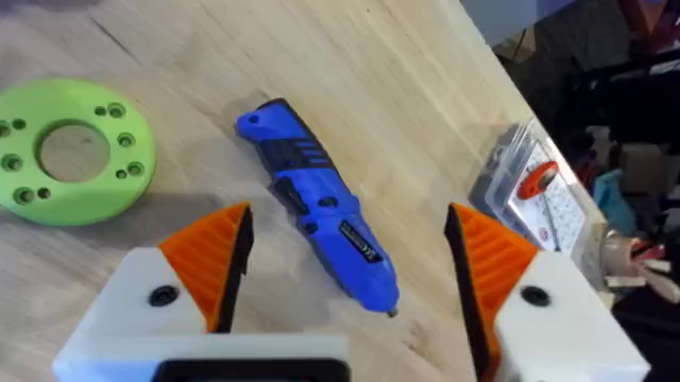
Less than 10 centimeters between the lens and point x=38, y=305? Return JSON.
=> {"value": false}
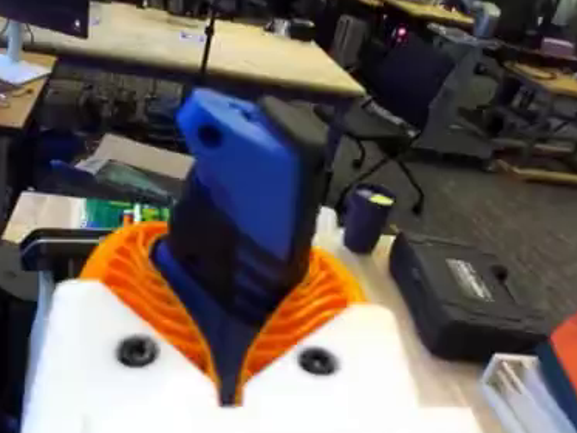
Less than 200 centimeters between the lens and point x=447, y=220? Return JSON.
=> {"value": false}
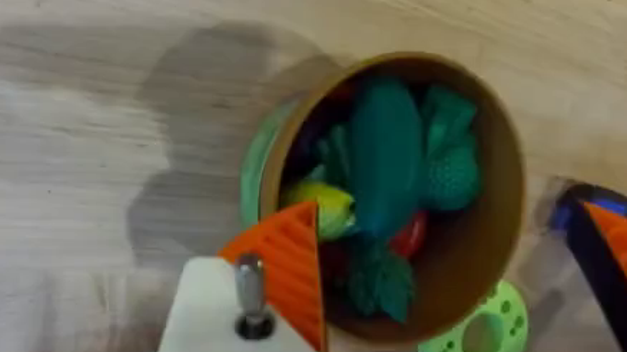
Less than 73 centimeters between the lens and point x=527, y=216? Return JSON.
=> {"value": true}
